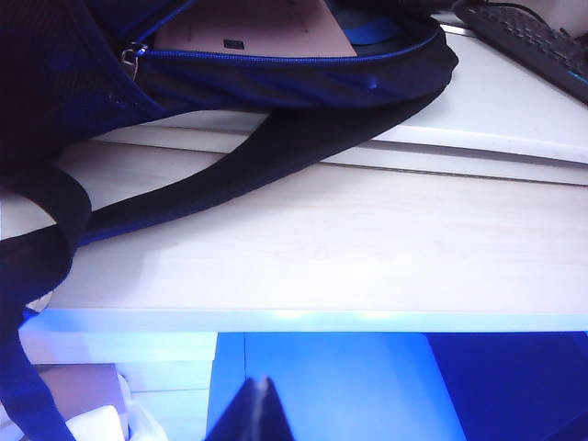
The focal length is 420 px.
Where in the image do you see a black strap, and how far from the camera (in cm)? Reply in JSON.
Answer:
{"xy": [229, 175], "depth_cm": 30.7}

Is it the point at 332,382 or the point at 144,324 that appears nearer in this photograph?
the point at 144,324

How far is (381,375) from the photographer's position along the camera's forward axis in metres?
1.05

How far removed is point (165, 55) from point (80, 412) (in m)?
0.40

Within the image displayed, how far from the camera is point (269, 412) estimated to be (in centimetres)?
8.1

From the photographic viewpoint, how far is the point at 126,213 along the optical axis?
0.897ft

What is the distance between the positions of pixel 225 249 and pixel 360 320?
0.11 m

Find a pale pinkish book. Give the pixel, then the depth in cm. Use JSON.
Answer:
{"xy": [249, 28], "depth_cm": 34.8}

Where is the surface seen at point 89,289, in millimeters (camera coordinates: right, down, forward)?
(-126, 41, 249)

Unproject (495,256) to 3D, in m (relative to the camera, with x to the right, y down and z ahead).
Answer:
(0.162, 0.029, 0.350)

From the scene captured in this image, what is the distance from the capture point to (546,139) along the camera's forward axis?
40.7 cm

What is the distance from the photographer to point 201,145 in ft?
1.18

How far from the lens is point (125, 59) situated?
241 mm

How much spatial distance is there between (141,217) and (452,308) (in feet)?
0.73

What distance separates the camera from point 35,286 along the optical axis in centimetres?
20.0

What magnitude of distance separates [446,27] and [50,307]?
61.7 cm

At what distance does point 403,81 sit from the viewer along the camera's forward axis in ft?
1.03

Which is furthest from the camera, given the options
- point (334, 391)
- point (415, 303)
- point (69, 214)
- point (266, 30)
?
point (334, 391)

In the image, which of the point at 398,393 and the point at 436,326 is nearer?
the point at 436,326

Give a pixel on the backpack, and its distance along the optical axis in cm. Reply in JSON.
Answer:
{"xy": [304, 79], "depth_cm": 28.2}
